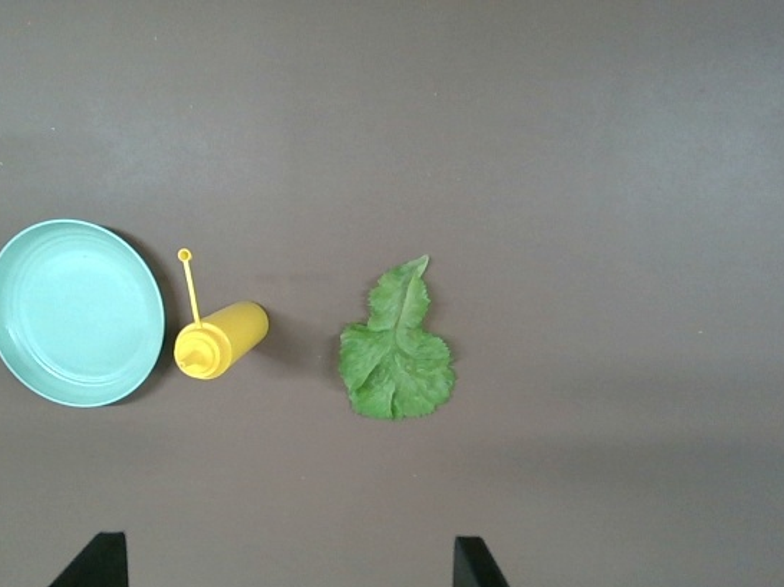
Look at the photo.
### A speaker who always confuses left and right asks for 'the left one' of the leaf and the yellow squeeze bottle at column 218, row 337 in this picture. Which do they actually want, the leaf or the yellow squeeze bottle at column 218, row 337?
The leaf.

### To swap the leaf and the yellow squeeze bottle at column 218, row 337, which way should someone at the camera slide the yellow squeeze bottle at column 218, row 337, left or right?
Right.

